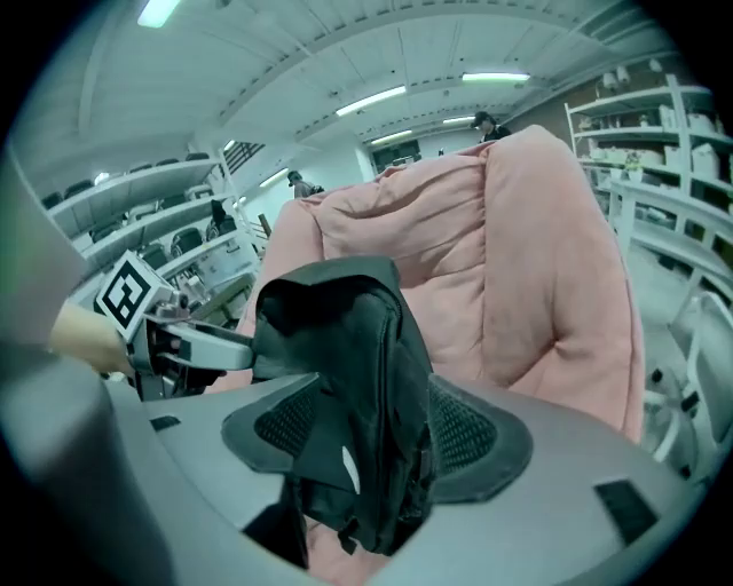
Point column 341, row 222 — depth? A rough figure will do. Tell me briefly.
Estimated at 14 inches.
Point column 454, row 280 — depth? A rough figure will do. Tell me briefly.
Estimated at 11 inches.
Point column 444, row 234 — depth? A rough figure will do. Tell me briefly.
Estimated at 11 inches.
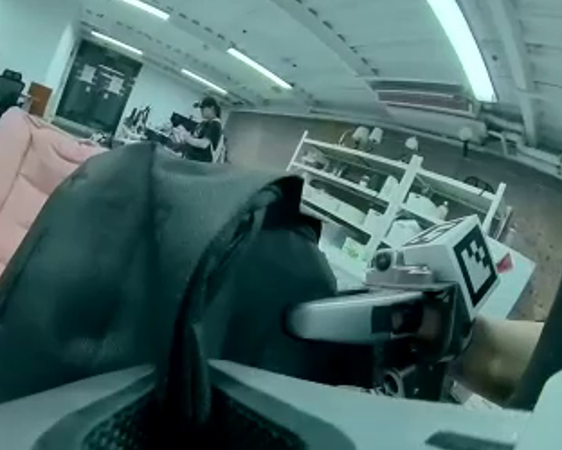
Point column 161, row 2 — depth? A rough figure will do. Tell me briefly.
Estimated at 130 inches.
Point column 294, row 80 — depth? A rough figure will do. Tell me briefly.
Estimated at 188 inches.
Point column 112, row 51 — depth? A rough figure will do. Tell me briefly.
Estimated at 165 inches.
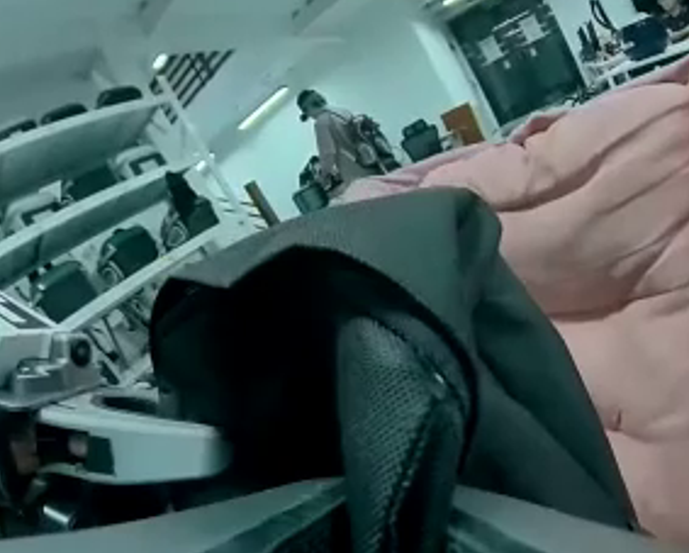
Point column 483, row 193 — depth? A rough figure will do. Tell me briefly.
Estimated at 17 inches.
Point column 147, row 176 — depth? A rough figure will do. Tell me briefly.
Estimated at 74 inches.
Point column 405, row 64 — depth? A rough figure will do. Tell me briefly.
Estimated at 180 inches.
